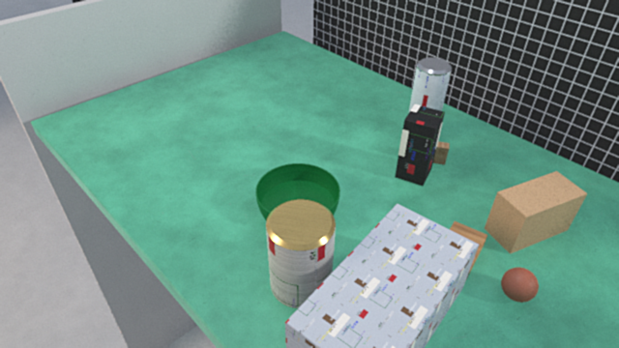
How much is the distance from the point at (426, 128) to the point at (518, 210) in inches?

6.4

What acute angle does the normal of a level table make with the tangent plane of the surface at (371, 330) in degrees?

90

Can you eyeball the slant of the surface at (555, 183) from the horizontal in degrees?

0

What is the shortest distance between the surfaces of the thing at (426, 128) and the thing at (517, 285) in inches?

7.4

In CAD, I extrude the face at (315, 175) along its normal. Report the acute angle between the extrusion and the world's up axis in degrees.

80

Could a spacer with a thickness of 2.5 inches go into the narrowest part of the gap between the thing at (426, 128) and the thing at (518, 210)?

yes

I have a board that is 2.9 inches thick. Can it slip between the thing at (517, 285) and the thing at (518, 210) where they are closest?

no

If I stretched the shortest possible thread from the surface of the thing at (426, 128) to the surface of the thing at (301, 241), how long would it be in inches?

8.2

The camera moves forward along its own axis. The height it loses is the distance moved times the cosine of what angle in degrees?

50

